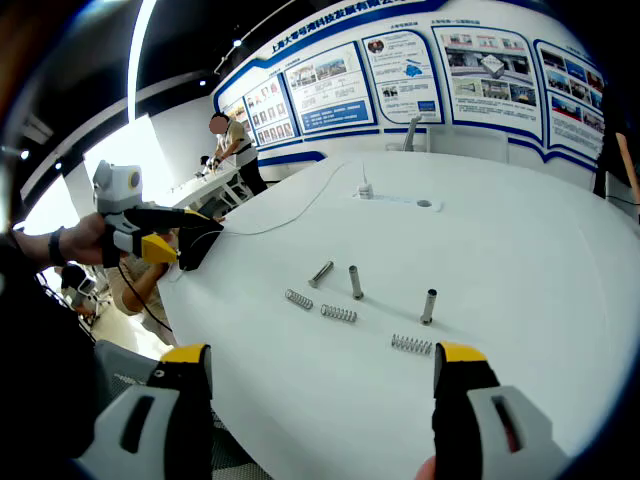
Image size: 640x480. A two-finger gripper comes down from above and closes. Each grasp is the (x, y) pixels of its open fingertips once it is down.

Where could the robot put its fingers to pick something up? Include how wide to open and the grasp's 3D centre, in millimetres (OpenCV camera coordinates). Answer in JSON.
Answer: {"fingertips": [[310, 269], [335, 278]], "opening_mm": 55, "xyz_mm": [-3, 46, 366]}

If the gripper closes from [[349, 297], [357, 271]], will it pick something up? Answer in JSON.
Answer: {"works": true}

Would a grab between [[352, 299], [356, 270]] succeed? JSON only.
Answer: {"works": true}

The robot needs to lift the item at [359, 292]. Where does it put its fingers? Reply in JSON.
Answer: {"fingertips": [[338, 280], [374, 287]]}

